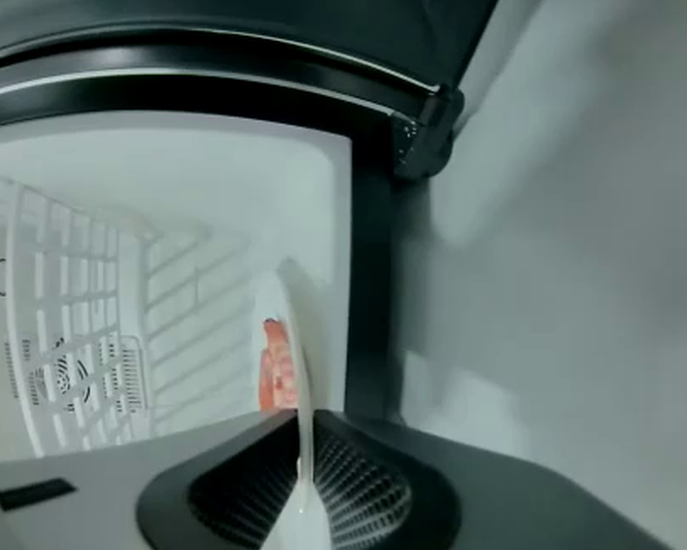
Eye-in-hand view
### Estimate depth: point <467, 391>.
10.5cm

### Estimate depth: point <320, 241>.
11.4cm

### Estimate depth: point <366, 368>.
11.2cm

### Estimate depth: point <505, 171>.
9.2cm

### Estimate depth: point <124, 315>.
22.5cm

### Estimate depth: point <146, 310>.
23.9cm

### I'd like the distance from the camera to point <163, 308>.
24.7cm

